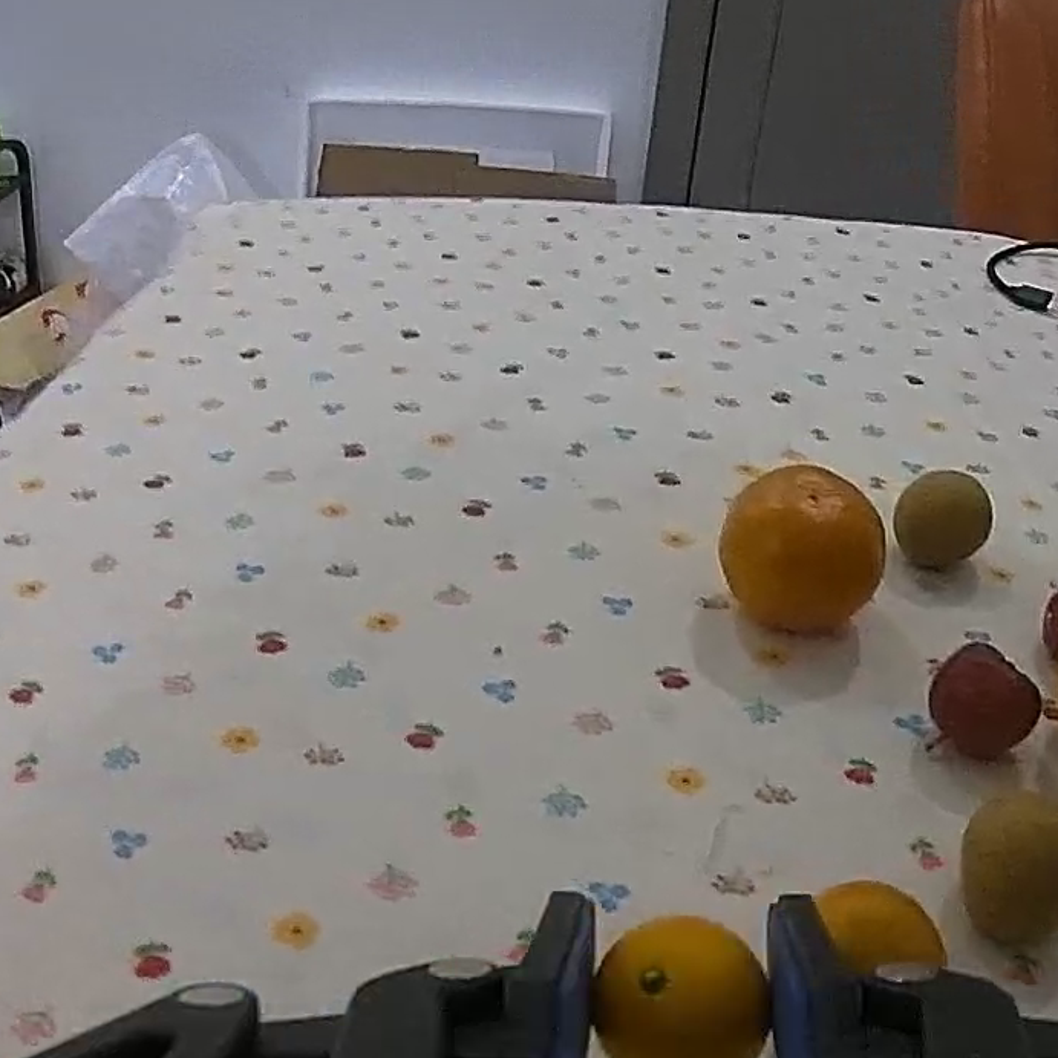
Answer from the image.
1. Which way should the camera pan to push the dark red fruit at <985, 703> out of the frame as quickly as possible: left or right?
[A] right
[B] left
B
2. Suppose a half-photo thumbnail must include the dark red fruit at <985, 703>. Which half, right or left, should it show?
[A] right
[B] left
A
3. Suppose a toy car drives from the brownish-green round fruit at <942, 518> straight to the photo's left side. Does it have to cross the middle of the photo?
[A] yes
[B] no
A
